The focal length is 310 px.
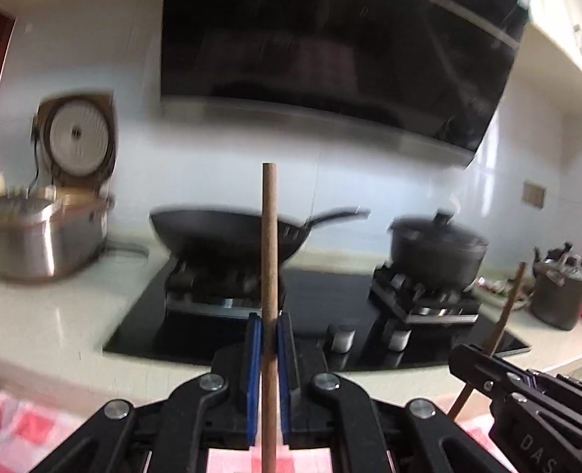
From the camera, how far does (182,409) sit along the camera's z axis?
6.5 centimetres

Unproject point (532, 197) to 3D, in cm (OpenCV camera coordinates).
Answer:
(103.0, -17.5, 100.2)

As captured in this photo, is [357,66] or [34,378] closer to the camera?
[34,378]

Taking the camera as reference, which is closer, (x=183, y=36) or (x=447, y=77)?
(x=183, y=36)

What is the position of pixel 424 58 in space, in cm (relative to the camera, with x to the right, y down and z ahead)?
(33.3, -43.4, 60.9)

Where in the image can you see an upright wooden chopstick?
[270,269]

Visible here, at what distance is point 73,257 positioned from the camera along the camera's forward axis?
0.54 meters

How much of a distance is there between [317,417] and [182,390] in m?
0.04

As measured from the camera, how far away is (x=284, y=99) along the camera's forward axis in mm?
682

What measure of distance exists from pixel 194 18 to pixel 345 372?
2.422 feet

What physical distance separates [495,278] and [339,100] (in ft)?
2.70

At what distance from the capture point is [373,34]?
574 mm

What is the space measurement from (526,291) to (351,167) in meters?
0.73

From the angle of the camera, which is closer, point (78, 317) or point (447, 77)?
point (78, 317)

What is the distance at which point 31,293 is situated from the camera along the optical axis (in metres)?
0.43

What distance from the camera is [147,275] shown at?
0.63 m

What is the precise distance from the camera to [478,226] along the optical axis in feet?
3.25

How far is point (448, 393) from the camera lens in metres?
0.36
